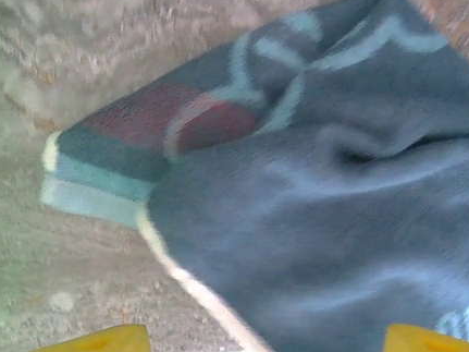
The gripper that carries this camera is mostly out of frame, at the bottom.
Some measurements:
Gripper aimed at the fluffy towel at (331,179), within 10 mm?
nope
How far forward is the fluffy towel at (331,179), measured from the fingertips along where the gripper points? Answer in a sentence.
The fluffy towel at (331,179) lies ahead of the gripper tips, along the gripper axis, by 83 mm.
